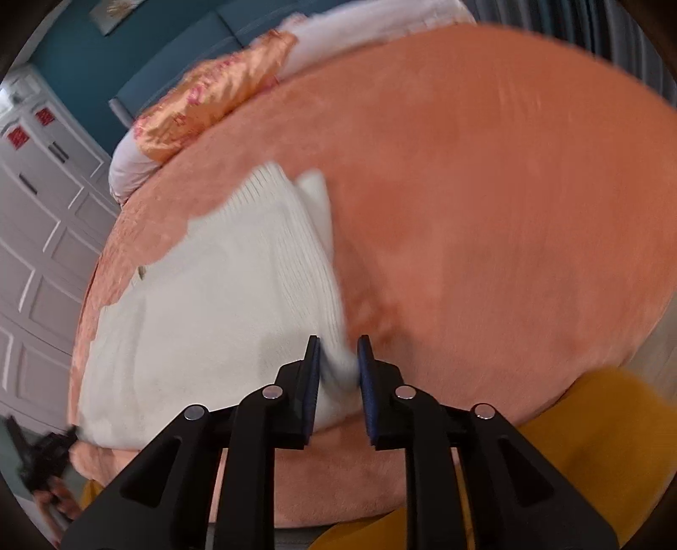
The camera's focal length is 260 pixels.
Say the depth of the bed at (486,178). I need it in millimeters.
Around 187 millimeters
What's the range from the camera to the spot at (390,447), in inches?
Around 2.7 inches
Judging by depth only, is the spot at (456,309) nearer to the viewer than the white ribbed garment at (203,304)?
Yes
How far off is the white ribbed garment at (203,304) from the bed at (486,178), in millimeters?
Around 265 millimeters
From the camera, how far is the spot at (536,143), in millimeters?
Around 180 millimeters
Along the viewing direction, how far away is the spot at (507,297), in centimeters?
Around 13.8 centimeters
